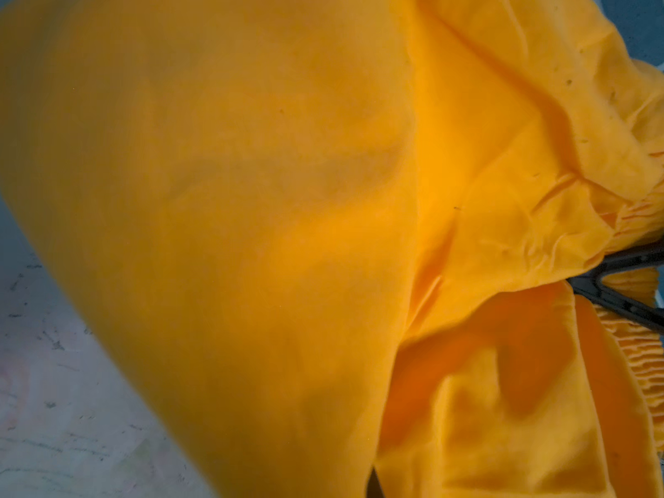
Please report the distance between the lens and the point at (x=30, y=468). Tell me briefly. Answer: Somewhere near 5.5 in.
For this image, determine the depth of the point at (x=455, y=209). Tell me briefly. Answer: 4.8 in, roughly.
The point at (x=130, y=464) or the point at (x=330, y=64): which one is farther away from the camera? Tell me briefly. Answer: It would be the point at (x=130, y=464).
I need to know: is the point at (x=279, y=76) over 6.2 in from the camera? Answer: No
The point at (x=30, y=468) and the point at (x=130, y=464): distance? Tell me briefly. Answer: Estimated: 1.7 in.
